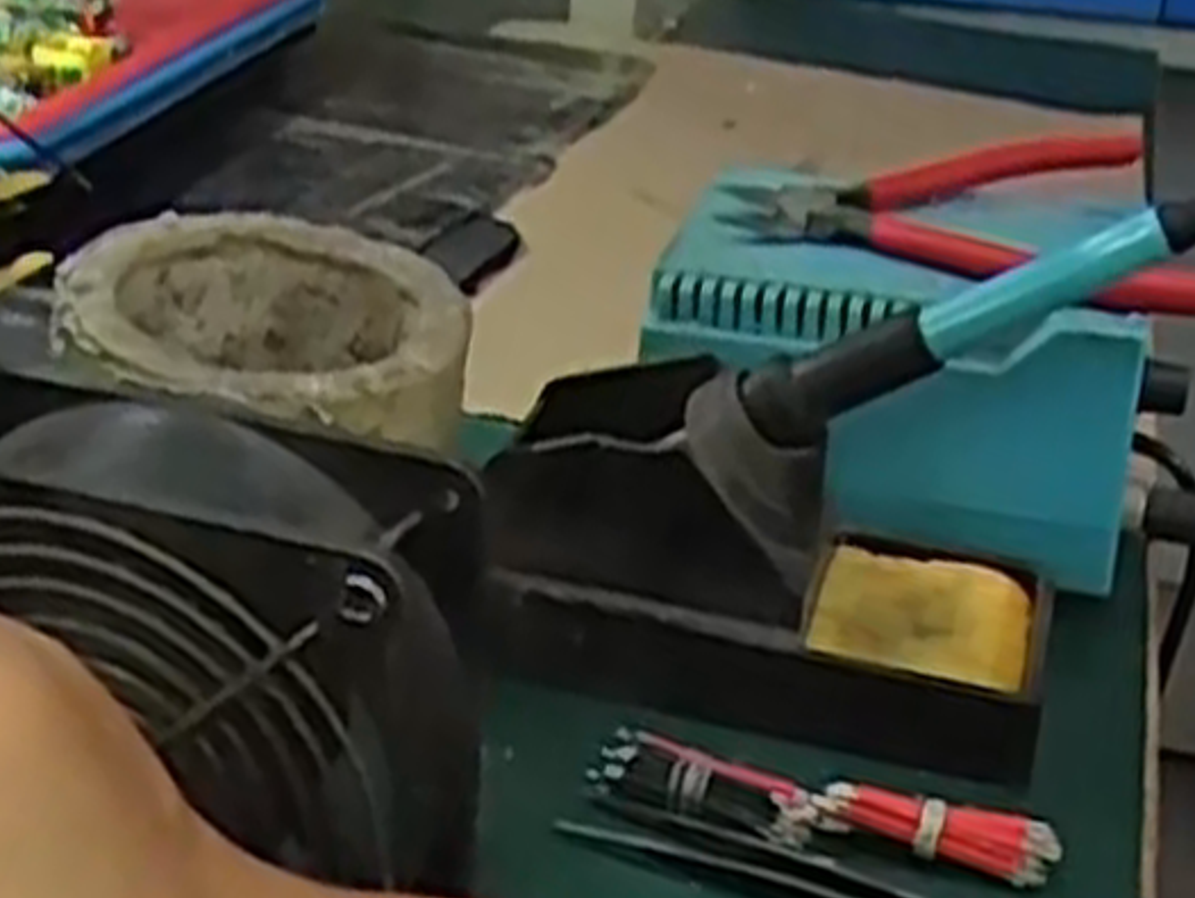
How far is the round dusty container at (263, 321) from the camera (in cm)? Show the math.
Edges: (55, 270), (467, 361)
True span ≈ 10.7 cm
Span in the image = √((467 − 55)² + (361 − 270)²) = 422 px
Focal length ≈ 1780 px
Depth = focal length × true span ÷ span in the image = 1780 × 10.7 ÷ 422 = 45.1 cm
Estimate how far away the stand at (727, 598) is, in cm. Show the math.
Edges: (486, 555), (1039, 680)
True span ≈ 14.8 cm
Span in the image = √((1039 − 486)² + (680 − 555)²) = 567 px
Depth = focal length × true span ÷ span in the image = 1780 × 14.8 ÷ 567 = 46.5 cm
